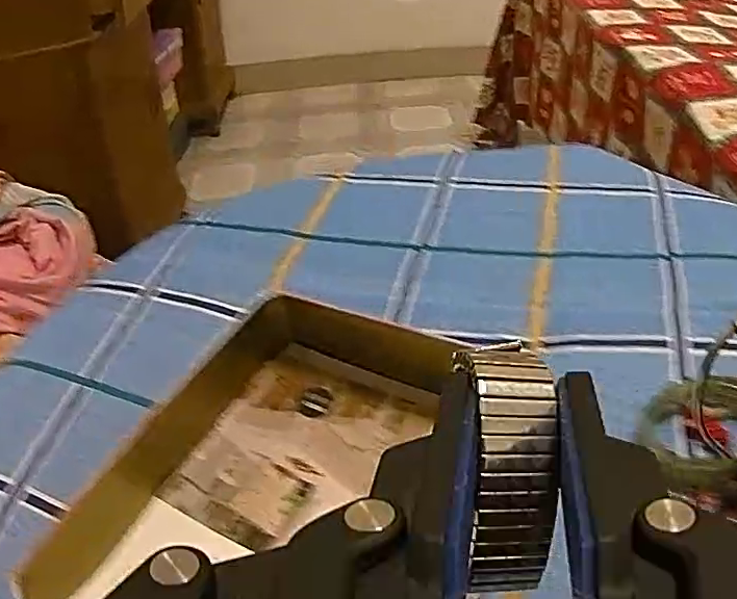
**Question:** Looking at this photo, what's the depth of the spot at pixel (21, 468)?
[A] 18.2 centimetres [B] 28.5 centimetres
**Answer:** [B]

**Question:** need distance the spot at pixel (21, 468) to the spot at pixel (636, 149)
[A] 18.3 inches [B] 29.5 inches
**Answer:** [B]

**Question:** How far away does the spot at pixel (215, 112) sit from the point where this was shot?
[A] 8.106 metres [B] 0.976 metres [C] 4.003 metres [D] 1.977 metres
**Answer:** [D]

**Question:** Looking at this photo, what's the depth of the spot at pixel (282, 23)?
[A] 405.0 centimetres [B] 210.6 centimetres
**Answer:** [B]

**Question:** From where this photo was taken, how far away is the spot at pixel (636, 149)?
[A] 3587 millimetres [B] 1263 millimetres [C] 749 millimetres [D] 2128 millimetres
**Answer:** [C]

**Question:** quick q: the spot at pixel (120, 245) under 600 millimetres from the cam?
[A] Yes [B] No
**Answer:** [B]

